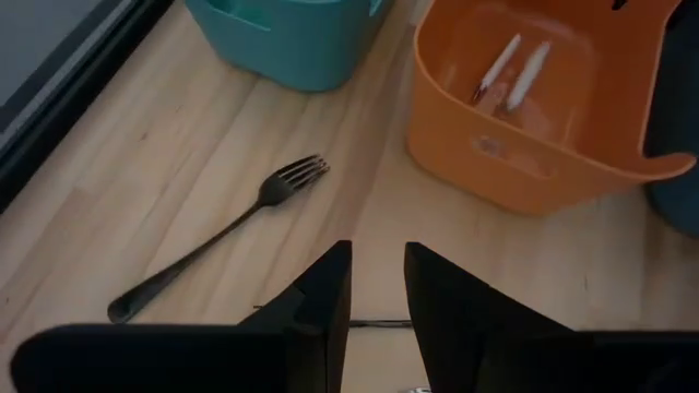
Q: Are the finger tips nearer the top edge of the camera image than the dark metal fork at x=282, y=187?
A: No.
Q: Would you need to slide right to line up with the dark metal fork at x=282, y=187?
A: No
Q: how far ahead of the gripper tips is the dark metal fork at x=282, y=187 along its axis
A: The dark metal fork at x=282, y=187: 7.3 in.
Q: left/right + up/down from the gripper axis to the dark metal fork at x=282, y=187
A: It's 2.7 in to the left and 1.4 in down.
